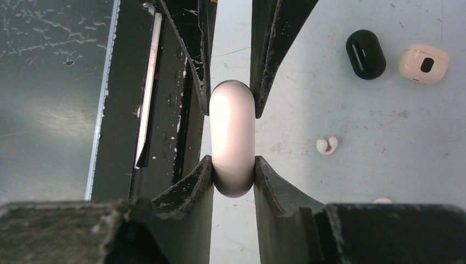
the beige case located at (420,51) left-right offset from the gripper axis: right by 0.23 metres
fingertip approach offset of the beige case: 0.18 metres
